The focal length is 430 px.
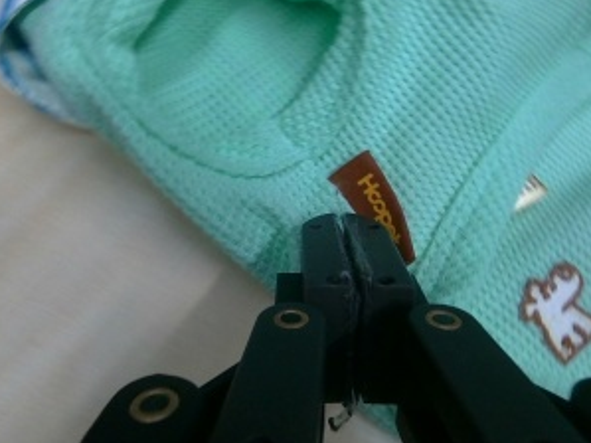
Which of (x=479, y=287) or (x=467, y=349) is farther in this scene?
(x=479, y=287)

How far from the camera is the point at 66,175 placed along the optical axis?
132 millimetres

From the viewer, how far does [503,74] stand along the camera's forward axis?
0.378ft

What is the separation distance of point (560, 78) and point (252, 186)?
108mm

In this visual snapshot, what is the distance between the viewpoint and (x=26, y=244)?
0.413 feet

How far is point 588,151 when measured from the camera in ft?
0.426

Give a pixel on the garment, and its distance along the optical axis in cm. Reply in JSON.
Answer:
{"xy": [477, 105], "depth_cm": 11.1}

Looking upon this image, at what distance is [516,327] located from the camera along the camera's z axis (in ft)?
0.335

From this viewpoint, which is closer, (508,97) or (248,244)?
(248,244)

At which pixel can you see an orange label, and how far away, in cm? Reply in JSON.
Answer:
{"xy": [372, 198], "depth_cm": 10.0}

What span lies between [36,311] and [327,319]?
92mm

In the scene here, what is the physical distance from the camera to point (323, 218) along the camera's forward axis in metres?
0.094

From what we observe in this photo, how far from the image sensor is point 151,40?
0.339ft

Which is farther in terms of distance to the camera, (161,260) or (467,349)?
(161,260)

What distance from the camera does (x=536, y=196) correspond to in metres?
0.115

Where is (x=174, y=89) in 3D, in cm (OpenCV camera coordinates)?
(-2.8, -3.1, 10.1)

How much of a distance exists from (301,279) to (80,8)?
79 millimetres

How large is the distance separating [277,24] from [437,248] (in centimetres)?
7.2

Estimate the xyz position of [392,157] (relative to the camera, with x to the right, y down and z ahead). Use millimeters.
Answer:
(23, -15, 102)
